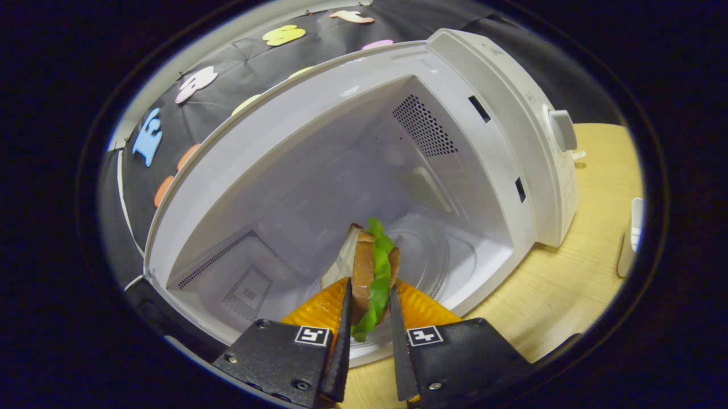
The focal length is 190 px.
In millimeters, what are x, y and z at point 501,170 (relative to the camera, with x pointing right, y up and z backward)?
(100, 32, -105)

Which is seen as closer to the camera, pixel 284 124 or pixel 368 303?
pixel 284 124

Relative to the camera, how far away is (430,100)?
0.093 m

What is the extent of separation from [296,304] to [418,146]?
0.322 m

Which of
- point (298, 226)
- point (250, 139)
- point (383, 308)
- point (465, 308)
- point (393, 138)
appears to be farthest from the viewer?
point (298, 226)

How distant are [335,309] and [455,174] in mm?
145

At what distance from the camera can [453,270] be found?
6.26 inches

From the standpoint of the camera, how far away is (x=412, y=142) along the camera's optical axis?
15.7cm

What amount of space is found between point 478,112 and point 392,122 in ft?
0.273

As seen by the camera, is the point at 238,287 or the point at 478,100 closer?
the point at 478,100

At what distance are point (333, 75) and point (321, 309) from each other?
153 millimetres

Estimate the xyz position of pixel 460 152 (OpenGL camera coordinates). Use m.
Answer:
(0.067, 0.045, -0.111)

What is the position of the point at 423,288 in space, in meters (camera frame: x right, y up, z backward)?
(0.059, -0.094, -0.164)

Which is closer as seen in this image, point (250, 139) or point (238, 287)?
point (250, 139)

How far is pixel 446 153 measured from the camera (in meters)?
0.125

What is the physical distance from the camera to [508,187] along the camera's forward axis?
10.9cm

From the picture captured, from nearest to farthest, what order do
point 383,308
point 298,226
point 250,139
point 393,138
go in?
point 250,139 → point 383,308 → point 393,138 → point 298,226

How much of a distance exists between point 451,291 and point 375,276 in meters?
0.083

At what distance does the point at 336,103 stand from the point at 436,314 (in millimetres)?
144

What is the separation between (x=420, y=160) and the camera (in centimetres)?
17.1

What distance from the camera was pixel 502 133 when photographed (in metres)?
0.096

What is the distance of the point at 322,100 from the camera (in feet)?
0.257

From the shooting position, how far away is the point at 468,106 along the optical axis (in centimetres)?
9.0
